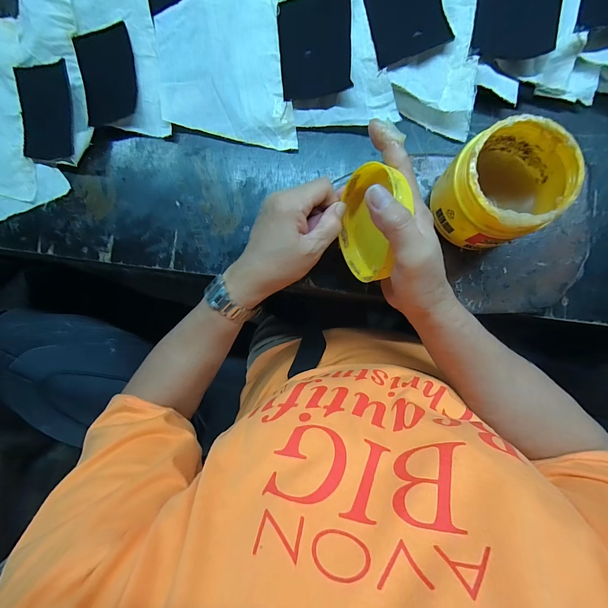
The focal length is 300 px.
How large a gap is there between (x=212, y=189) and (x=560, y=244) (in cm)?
39.6

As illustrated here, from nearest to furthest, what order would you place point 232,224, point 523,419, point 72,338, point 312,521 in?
1. point 312,521
2. point 523,419
3. point 232,224
4. point 72,338

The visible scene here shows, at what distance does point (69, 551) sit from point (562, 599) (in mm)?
243

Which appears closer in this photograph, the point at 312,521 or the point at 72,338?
the point at 312,521

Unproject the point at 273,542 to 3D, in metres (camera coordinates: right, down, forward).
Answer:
(-0.016, 0.125, 0.155)

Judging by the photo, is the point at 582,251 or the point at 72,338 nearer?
the point at 582,251

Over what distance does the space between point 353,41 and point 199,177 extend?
227mm

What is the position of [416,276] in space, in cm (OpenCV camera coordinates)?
(8.1, -2.0, 21.4)

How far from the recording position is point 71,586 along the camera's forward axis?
5.57 inches

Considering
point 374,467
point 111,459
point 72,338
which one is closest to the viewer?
point 374,467

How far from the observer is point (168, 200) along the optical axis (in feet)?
1.208

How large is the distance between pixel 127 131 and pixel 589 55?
0.515 m

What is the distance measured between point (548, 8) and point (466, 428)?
0.414 m

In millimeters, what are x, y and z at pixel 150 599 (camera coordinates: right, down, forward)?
(-72, 139, 139)

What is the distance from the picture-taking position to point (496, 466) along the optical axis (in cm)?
18.8

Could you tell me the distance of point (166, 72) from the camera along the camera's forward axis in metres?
0.351

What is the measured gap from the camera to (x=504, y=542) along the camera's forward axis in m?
0.153

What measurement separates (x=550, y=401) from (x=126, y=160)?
52.6 cm

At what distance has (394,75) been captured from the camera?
318 millimetres

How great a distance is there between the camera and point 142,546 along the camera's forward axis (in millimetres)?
161

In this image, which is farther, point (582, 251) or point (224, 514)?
point (582, 251)

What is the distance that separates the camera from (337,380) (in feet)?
0.890

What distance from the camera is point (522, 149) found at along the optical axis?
274 millimetres
